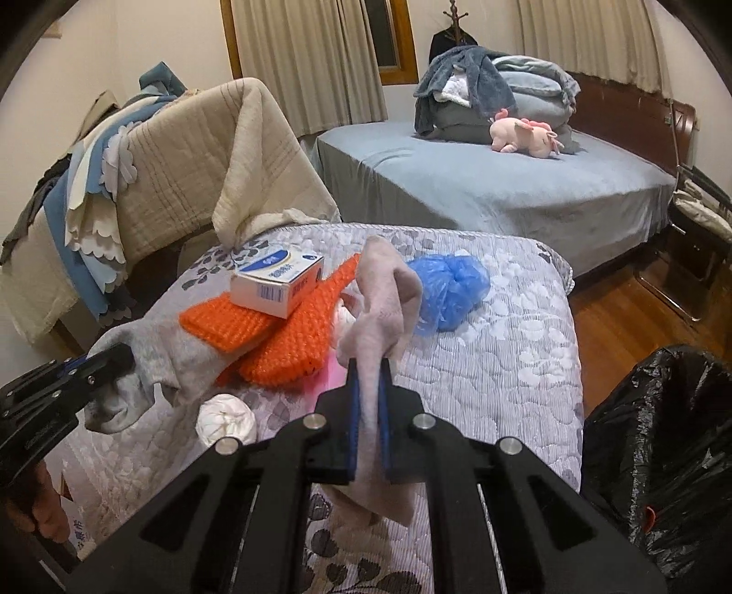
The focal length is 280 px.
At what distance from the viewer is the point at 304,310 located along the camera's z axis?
0.731 ft

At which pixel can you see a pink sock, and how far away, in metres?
(384, 293), 0.114 metres

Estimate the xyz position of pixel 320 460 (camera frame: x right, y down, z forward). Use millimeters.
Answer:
(-13, 43, 66)

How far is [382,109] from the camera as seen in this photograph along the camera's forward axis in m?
2.076

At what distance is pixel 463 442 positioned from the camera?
0.068 metres

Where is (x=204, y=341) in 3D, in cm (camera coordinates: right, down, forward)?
(-12.7, 3.2, 18.9)

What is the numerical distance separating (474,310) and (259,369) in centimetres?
21.0

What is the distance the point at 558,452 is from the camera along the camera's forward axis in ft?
0.482

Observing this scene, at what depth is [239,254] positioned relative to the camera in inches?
17.10

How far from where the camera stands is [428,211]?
25.09 inches

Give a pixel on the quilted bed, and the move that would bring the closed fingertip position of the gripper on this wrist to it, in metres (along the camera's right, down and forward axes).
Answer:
(503, 366), offset (0.115, 0.020, 0.087)

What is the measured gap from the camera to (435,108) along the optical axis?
44.14 inches

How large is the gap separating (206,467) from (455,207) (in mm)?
616

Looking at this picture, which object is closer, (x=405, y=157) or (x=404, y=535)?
(x=404, y=535)

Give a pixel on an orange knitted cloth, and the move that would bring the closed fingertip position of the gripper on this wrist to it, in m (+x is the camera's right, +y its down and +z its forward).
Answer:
[282, 333], offset (-0.072, -0.009, 0.094)

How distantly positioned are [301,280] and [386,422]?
176 mm

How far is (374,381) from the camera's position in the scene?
10.2 centimetres

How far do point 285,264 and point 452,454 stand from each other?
0.219 meters

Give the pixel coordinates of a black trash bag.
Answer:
(664, 457)

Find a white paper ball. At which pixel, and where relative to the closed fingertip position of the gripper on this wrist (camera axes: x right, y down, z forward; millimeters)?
(227,418), offset (-105, 51, 45)

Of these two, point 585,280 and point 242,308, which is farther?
point 585,280

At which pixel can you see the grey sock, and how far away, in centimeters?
(160, 352), 15.5 centimeters
